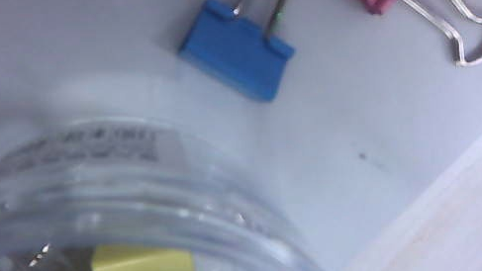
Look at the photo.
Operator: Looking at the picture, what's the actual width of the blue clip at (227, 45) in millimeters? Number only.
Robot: 17
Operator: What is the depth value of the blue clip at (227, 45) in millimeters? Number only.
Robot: 109
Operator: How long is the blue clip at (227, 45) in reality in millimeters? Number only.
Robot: 25
